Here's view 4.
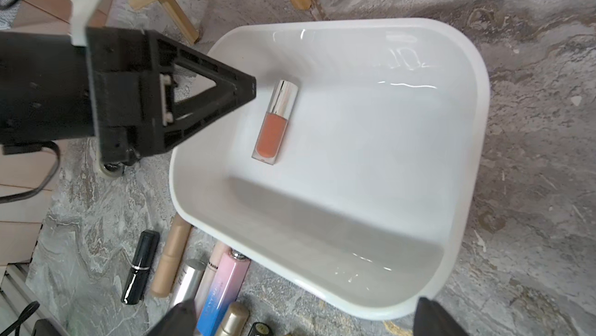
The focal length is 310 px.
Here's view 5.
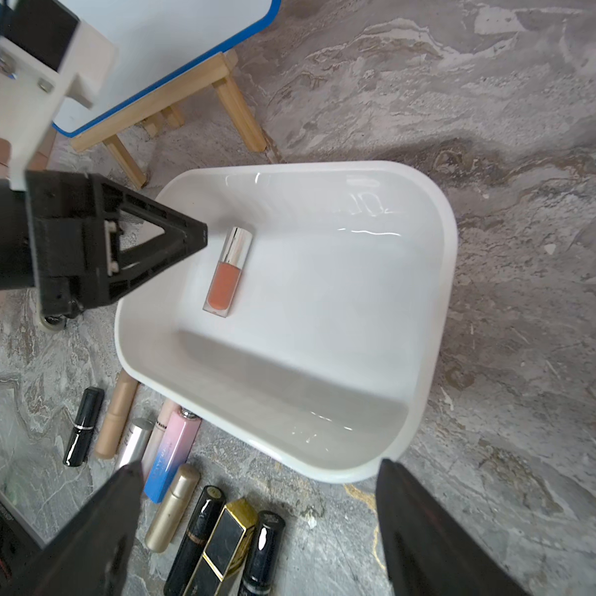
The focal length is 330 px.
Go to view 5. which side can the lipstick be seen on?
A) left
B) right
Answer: A) left
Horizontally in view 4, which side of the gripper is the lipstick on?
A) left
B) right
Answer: A) left
